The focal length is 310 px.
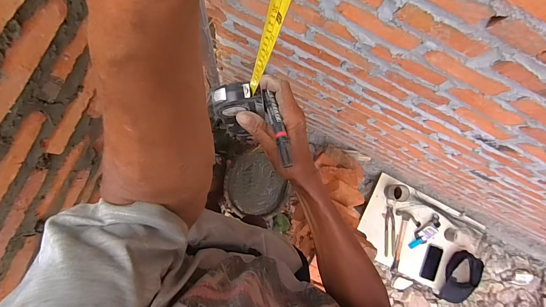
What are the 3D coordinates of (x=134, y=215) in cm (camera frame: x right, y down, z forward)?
(-9.9, 4.4, 21.9)

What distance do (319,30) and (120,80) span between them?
1.847 ft

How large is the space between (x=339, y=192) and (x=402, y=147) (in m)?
0.274

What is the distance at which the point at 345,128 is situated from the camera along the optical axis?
1.139m

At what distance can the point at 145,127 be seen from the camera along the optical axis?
15.1 cm

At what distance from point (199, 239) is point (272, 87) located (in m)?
0.260

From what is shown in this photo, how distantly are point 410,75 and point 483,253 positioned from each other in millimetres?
1306

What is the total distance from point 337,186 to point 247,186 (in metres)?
0.348

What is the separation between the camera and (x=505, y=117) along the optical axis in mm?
607

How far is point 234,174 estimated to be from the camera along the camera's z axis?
1200 mm

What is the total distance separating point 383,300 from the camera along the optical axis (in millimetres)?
407

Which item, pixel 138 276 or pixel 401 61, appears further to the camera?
pixel 401 61

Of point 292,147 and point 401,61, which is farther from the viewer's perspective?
point 401,61

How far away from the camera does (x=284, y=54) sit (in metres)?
0.763

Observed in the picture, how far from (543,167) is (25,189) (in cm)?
102.1

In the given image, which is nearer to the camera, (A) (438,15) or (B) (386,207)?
(A) (438,15)

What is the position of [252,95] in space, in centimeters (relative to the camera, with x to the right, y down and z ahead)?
(-2.4, -6.8, 35.8)

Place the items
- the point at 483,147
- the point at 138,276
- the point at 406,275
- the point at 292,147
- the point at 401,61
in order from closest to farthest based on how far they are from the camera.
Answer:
the point at 138,276
the point at 292,147
the point at 401,61
the point at 483,147
the point at 406,275

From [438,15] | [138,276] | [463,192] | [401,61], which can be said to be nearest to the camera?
[138,276]

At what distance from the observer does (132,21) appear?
86 millimetres

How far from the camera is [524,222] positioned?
127.0 cm

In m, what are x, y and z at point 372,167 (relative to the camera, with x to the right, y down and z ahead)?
(0.453, 0.063, 1.396)

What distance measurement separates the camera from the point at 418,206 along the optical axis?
1.359 m
